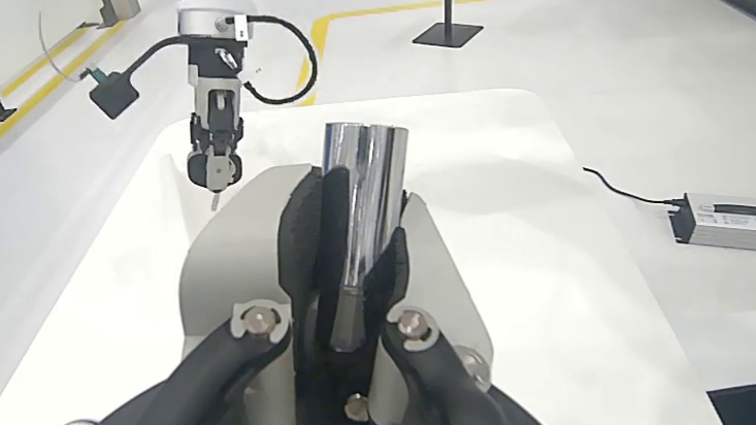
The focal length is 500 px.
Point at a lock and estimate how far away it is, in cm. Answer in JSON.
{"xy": [360, 211], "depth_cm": 10.3}
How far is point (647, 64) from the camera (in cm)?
204.6
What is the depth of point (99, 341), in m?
0.482
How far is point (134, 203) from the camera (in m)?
0.662
